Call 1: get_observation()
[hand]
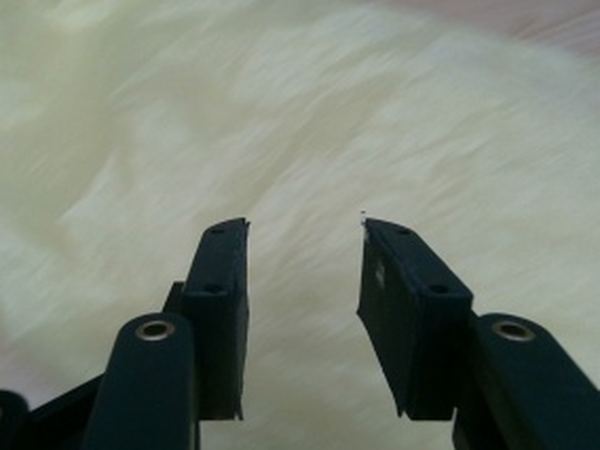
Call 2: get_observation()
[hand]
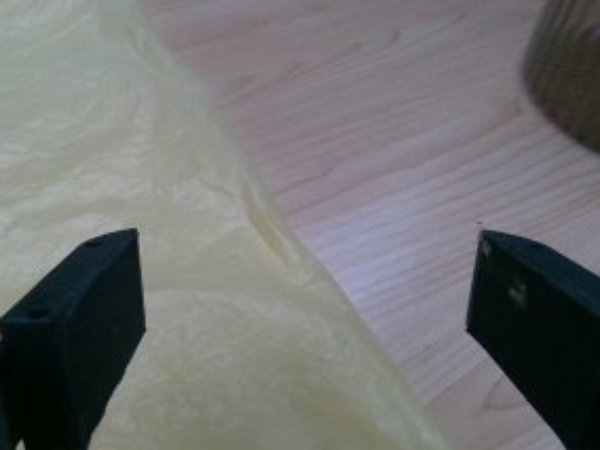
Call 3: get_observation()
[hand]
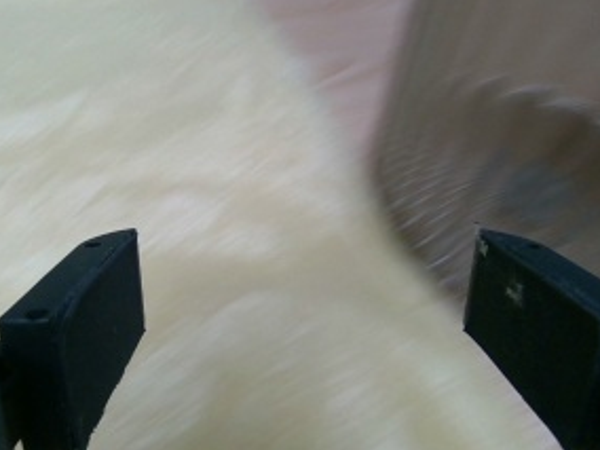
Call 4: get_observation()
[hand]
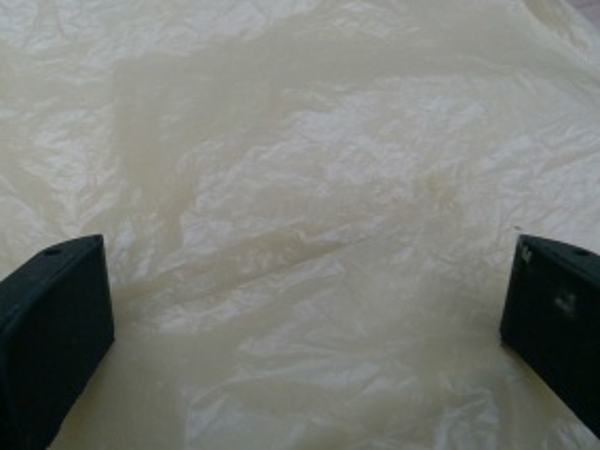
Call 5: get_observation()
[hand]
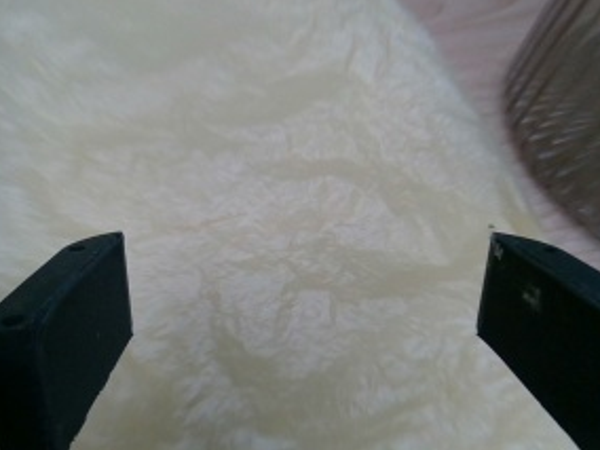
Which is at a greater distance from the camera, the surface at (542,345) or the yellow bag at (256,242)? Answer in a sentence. The yellow bag at (256,242) is further.
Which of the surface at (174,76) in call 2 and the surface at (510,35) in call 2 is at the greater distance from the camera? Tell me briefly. The surface at (510,35) in call 2, I'd say.
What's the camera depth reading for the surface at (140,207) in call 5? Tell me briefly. Roughly 7.1 inches.
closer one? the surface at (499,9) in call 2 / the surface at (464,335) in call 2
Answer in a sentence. That's the surface at (464,335) in call 2.
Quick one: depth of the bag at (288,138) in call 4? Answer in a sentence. I'd estimate 4.9 inches.
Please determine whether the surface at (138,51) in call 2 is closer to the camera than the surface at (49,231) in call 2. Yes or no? no
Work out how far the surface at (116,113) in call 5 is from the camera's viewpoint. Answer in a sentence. It's roughly 8.0 inches from the lens.
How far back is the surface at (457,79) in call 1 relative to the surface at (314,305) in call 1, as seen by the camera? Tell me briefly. Close to 2.9 inches.
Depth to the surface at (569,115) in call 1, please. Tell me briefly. 9.0 inches.
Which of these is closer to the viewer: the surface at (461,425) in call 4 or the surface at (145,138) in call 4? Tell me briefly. Looks like the surface at (461,425) in call 4.
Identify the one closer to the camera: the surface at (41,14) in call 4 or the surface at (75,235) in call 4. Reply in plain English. The surface at (75,235) in call 4, by the look of it.
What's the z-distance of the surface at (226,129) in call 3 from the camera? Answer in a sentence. I'd say 9.6 inches.
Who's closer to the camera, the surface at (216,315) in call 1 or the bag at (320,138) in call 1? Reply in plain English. The surface at (216,315) in call 1, by the look of it.
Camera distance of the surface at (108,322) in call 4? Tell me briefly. Roughly 3.6 inches.
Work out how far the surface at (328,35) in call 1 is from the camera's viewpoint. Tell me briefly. Close to 10.6 inches.
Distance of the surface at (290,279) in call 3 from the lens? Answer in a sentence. The depth is 7.6 inches.
